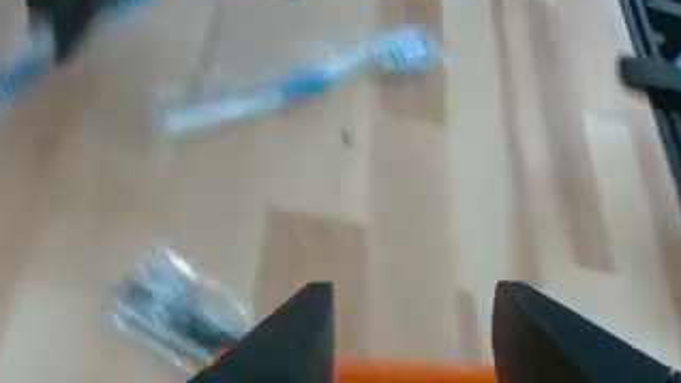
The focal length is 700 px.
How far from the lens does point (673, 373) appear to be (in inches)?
2.89

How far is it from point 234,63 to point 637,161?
24.0 cm

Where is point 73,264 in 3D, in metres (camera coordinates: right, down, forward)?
(-0.105, 0.029, 0.277)

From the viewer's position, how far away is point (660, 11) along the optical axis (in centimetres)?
75.0

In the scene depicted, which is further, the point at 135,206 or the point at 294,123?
the point at 294,123

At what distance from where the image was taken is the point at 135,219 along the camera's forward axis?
0.295 m

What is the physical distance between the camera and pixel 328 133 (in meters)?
0.352

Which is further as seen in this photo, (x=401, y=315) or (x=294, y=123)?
(x=294, y=123)

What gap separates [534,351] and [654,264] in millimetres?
311

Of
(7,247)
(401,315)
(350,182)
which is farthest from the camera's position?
(350,182)

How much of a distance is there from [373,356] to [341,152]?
0.349 feet

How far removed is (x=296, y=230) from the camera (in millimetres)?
314

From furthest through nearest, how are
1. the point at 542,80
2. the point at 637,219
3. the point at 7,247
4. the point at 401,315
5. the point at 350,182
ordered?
the point at 542,80
the point at 637,219
the point at 350,182
the point at 401,315
the point at 7,247

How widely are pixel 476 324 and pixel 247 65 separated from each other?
175 mm

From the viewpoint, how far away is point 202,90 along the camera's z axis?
0.346 m

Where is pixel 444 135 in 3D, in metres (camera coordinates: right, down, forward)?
(0.056, -0.030, 0.373)

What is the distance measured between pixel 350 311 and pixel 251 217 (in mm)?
61

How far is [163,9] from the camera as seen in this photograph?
37.1 cm

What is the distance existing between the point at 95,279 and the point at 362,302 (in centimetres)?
11.0

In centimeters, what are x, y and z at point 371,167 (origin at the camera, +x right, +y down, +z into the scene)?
(1.6, -1.2, 34.7)

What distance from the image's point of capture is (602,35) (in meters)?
0.474

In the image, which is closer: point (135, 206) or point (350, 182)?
point (135, 206)

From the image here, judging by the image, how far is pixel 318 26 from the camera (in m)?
0.397
